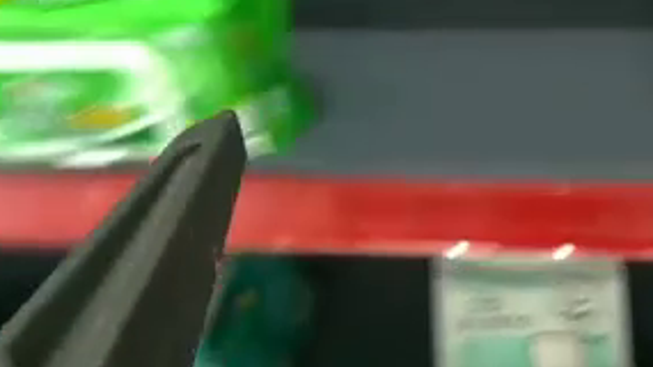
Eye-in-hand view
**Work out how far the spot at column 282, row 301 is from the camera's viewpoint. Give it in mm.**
736

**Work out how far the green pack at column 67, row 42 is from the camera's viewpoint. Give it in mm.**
365

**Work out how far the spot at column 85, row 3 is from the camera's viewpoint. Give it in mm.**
363

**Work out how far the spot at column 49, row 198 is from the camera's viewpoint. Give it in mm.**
436

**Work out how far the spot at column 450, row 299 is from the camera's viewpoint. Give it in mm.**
667

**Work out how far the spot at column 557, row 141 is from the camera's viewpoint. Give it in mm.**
381

